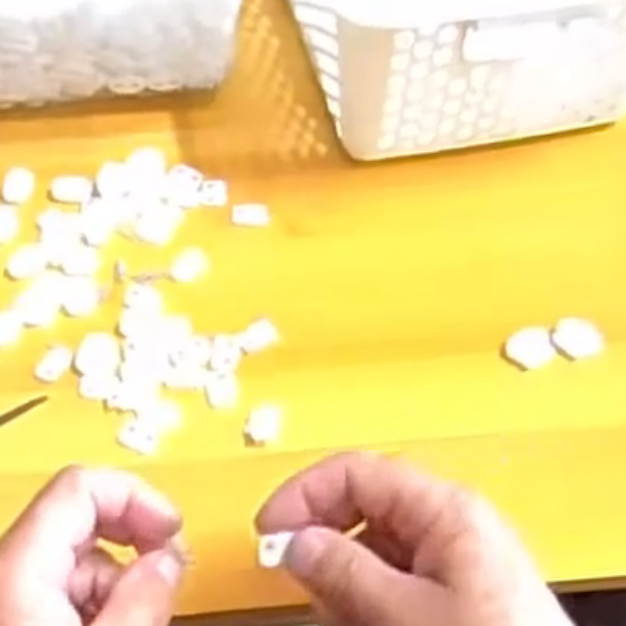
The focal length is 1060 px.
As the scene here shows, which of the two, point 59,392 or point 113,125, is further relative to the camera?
point 113,125

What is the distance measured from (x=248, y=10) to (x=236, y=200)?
0.557 ft

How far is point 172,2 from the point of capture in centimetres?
60.5

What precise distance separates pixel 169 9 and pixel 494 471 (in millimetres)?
315

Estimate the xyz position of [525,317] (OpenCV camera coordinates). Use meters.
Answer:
(0.110, 0.002, 0.559)

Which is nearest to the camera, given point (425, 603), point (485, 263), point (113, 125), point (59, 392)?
point (425, 603)

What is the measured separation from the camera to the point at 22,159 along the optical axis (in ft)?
2.033

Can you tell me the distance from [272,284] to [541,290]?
0.143 meters

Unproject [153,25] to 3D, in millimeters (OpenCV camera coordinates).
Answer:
(-92, -166, 606)

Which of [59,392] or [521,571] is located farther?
[59,392]

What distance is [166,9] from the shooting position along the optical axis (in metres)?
0.604

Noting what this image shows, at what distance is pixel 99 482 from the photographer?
15.22 inches

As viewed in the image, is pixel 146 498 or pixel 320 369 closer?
pixel 146 498

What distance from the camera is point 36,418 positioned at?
50.8cm

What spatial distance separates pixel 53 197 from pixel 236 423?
182mm

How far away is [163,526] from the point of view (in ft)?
1.307

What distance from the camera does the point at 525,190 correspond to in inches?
23.84

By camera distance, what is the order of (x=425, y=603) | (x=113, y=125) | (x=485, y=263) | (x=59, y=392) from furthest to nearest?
(x=113, y=125) → (x=485, y=263) → (x=59, y=392) → (x=425, y=603)

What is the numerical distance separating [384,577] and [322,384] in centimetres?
16.0

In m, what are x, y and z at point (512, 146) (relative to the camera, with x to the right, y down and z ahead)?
(0.115, -0.097, 0.624)

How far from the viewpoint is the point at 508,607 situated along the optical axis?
36.0 cm

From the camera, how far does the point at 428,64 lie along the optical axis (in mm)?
555

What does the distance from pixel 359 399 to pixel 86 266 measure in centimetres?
16.4
